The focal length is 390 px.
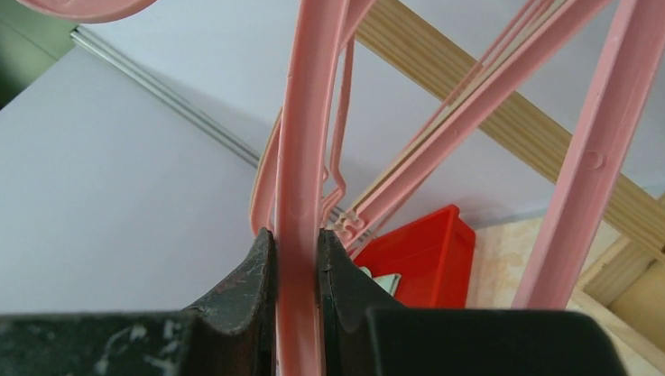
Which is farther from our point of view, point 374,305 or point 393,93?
point 393,93

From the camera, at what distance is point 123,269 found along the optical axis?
0.834m

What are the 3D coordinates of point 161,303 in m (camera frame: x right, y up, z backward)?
(-0.381, -0.257, -0.855)

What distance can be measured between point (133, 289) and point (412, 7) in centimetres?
78.1

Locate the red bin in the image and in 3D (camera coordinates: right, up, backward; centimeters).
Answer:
(425, 250), at (20.3, -13.6, -86.6)

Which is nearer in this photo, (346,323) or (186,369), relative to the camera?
(186,369)

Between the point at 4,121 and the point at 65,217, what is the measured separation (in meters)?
0.246

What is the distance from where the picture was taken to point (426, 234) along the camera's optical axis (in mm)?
837

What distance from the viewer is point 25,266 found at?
2.480ft

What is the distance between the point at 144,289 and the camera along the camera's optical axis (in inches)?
33.28

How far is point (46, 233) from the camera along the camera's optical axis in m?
0.784

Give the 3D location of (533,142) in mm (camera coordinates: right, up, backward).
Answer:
(200, 46, -394)

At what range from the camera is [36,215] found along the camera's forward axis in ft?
2.572

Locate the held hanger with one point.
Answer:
(308,98)

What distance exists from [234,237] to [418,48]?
0.733 metres

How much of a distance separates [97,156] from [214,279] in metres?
0.390

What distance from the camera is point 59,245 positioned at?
0.790 m

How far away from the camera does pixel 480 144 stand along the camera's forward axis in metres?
0.651

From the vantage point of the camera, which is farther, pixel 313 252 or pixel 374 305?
pixel 313 252
